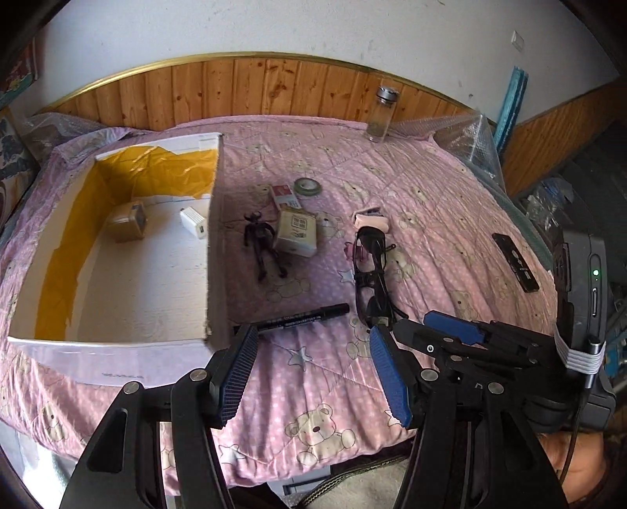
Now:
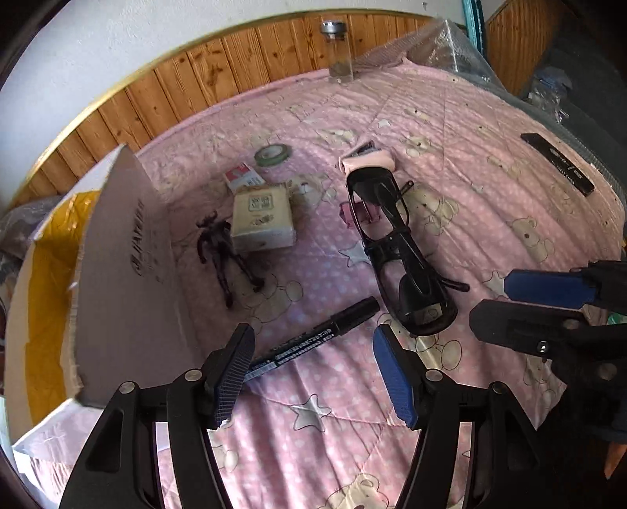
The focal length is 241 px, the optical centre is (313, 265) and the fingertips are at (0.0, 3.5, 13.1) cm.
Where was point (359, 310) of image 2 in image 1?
[339, 309]
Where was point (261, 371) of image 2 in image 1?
[273, 330]
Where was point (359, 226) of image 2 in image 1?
[354, 260]
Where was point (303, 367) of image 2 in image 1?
[301, 329]
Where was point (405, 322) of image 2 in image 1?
[366, 322]
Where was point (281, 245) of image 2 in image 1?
[304, 254]
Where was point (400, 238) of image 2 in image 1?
[377, 276]
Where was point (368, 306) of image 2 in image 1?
[344, 308]
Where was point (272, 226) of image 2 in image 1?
[304, 241]
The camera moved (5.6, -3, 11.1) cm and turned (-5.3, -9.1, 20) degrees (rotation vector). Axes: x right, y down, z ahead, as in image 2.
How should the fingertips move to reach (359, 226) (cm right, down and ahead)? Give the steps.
In image 1: (354, 260)
Lens distortion: small
Corrected for the turn = (354, 260) rotated by (5.3, 9.1, -20) degrees = (386, 216)
Disparity in x = 386 - 359 = 27 px
Pixels from centre = 386 - 313 = 73 px
Depth = (focal length × move right - pixels from centre × move ahead) / disparity = (241 × 5.6 - 73 × 11.1) / 27 = (1349.6 - 810.3) / 27 = 539.3 / 27 = 20.0 cm
Right of the camera ≈ 3.9 cm
Down from the camera ≈ -3.4 cm
Offset = (right, down, depth) - fingertips = (3.9, -3.4, 20.0) - (0.0, 3.5, 13.1) = (3.9, -6.9, 6.9) cm
Between the fingers? no
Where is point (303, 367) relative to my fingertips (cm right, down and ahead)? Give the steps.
In image 1: (301, 329)
Lens distortion: small
Corrected for the turn = (301, 329) rotated by (5.3, 9.1, -20) degrees = (357, 300)
Disparity in y = 300 - 367 = -67 px
Pixels from centre = 300 - 265 = 35 px
Depth = (focal length × move down - pixels from centre × move ahead) / disparity = (241 × (-3) - 35 × 11.1) / (-67) = (-723 - 388.5) / (-67) = -1111.5 / (-67) = 16.6 cm
Right of the camera ≈ -0.7 cm
Down from the camera ≈ 7.5 cm
Offset = (right, down, depth) - fingertips = (-0.7, 7.5, 16.6) - (0.0, 3.5, 13.1) = (-0.7, 4.0, 3.5) cm
Between the fingers? no
